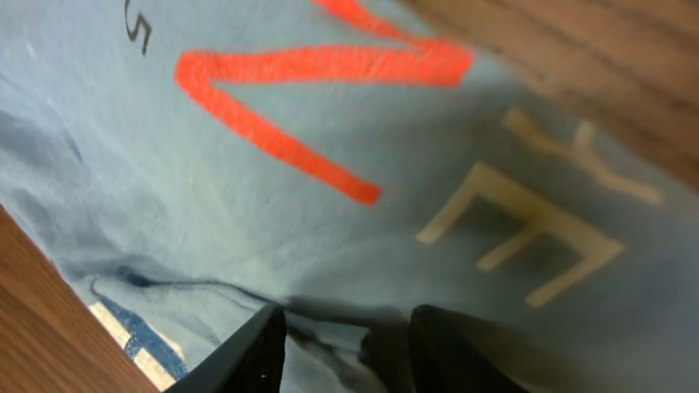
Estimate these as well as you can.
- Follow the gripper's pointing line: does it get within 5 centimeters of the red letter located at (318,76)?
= no
